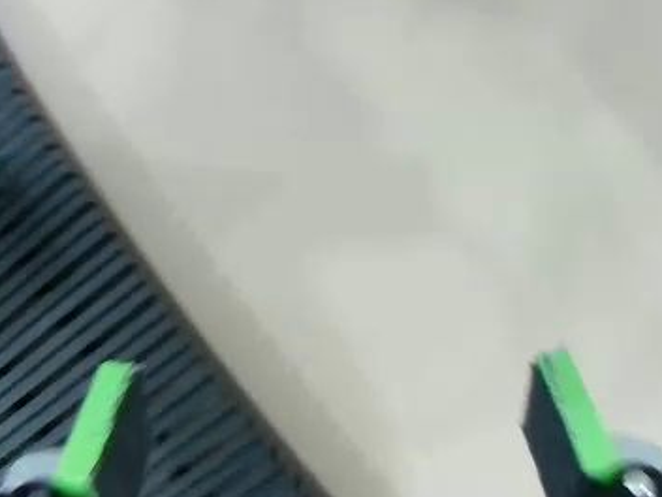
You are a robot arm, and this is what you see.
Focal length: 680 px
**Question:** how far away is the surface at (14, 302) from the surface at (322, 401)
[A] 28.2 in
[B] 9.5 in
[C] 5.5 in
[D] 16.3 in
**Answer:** [C] 5.5 in

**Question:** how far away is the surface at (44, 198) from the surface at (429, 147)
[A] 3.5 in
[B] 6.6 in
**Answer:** [B] 6.6 in

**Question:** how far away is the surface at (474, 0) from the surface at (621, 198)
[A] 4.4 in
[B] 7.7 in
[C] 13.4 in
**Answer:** [A] 4.4 in

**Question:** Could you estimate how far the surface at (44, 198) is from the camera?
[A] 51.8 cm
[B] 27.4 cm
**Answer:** [B] 27.4 cm

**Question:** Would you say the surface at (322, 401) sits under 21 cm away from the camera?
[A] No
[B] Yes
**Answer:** [A] No

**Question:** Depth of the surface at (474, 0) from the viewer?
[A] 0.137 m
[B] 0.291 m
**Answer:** [B] 0.291 m

